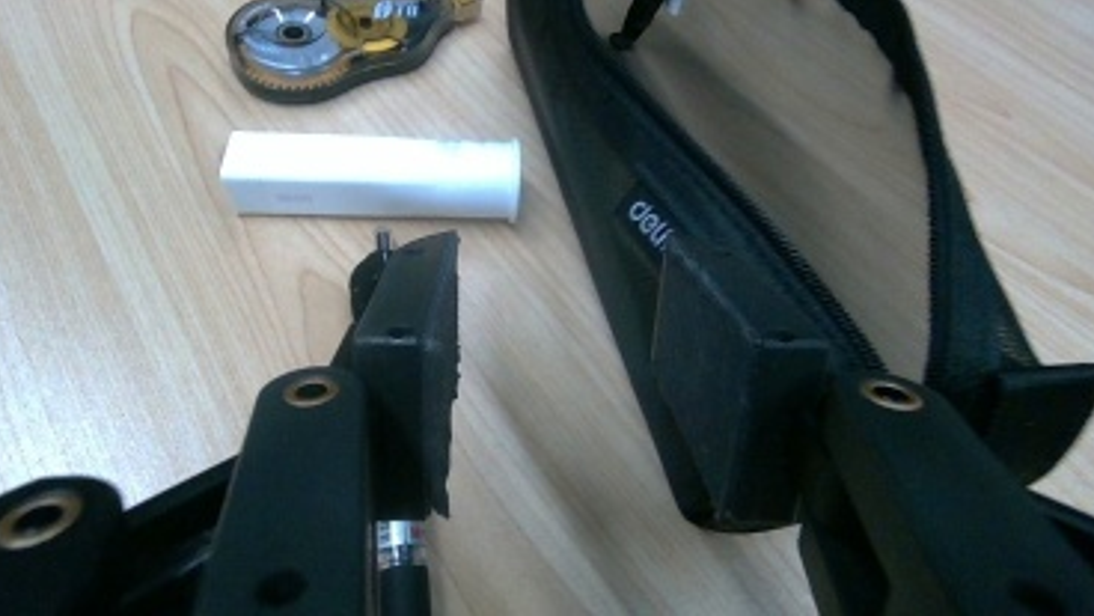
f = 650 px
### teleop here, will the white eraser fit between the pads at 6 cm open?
Yes.

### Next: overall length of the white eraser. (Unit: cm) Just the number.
8.7

